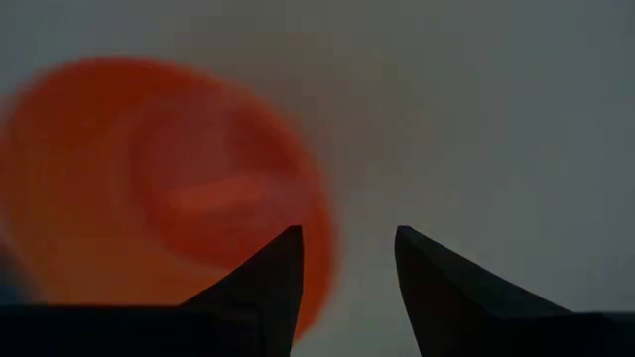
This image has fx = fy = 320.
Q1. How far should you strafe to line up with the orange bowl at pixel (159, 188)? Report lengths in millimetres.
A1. left 84 mm

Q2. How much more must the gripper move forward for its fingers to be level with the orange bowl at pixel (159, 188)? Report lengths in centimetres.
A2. 4.1 cm

